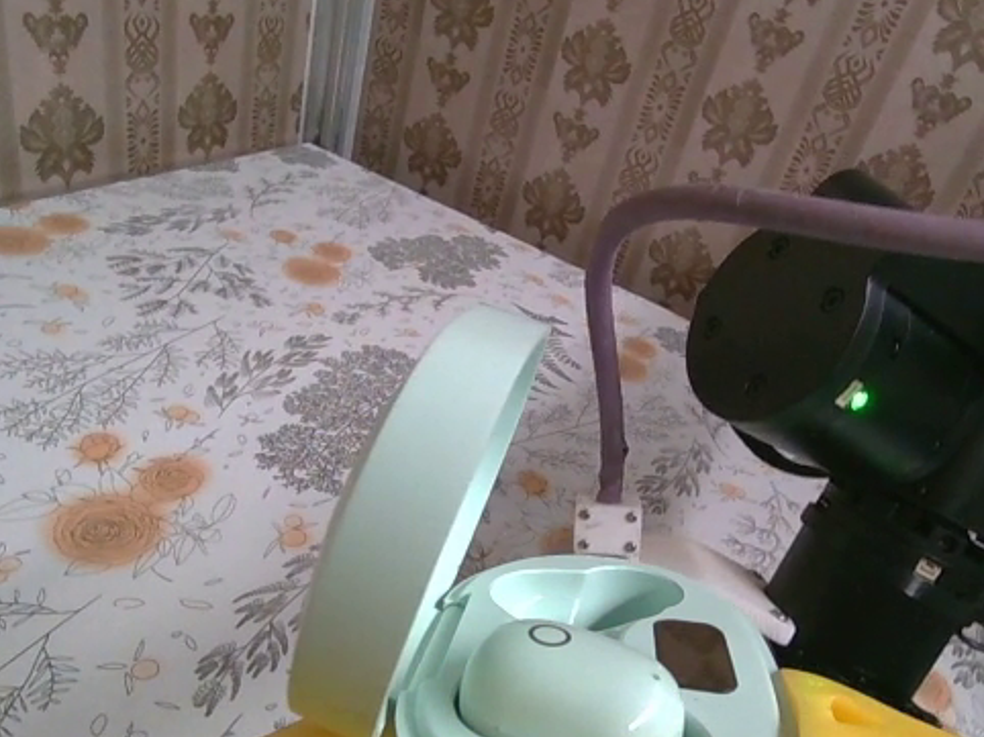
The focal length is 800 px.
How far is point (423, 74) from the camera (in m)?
0.779
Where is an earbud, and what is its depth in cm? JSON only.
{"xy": [552, 689], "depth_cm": 7.0}
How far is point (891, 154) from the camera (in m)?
0.649
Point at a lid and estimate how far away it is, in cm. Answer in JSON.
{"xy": [423, 474], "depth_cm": 6.4}
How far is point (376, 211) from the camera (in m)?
0.697
